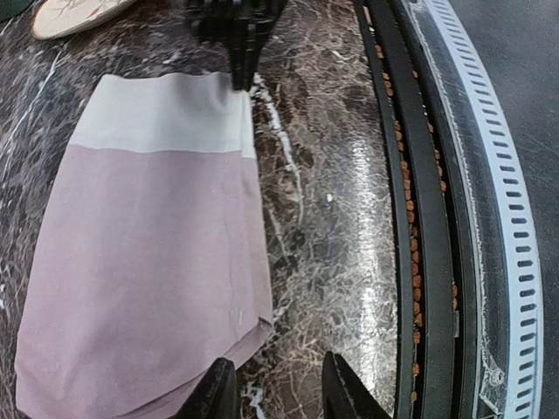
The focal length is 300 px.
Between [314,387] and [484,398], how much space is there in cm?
12.0

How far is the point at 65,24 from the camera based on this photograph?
25.9 centimetres

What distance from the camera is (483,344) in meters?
0.149

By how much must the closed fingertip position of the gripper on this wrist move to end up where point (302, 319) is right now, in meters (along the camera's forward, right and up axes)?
(0.074, 0.015, -0.009)

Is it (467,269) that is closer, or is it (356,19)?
(467,269)

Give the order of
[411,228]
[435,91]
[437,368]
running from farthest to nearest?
[435,91] → [411,228] → [437,368]

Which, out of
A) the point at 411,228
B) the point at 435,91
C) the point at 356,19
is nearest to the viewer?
the point at 411,228

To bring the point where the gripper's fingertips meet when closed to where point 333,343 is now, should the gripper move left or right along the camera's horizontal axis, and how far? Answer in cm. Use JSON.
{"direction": "right", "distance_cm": 3.3}

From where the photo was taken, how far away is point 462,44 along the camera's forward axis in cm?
23.0

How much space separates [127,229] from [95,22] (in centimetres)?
24.5

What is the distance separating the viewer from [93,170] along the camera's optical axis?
0.201m

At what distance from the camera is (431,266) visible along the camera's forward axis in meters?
0.172

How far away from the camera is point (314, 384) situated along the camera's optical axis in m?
0.154

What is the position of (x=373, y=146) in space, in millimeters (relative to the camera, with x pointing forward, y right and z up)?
(199, 71, 45)

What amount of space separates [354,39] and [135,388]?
32.2 centimetres

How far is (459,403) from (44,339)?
0.293m

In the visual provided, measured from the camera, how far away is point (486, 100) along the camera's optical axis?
0.681 feet

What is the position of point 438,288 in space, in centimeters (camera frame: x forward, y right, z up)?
(16.7, 10.6, -5.0)

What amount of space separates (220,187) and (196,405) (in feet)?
0.479

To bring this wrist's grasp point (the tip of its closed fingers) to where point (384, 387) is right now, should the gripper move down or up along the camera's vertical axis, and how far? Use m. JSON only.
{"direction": "down", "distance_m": 0.052}

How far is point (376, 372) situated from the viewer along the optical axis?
0.504 feet

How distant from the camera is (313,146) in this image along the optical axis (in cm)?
20.0

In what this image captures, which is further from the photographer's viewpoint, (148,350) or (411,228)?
(411,228)

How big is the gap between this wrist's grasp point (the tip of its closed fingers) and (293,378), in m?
0.077

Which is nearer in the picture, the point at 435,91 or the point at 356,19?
the point at 435,91

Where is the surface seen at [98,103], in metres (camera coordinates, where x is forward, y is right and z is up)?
(0.222, -0.153, 0.094)

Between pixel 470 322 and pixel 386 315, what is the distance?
0.063 metres
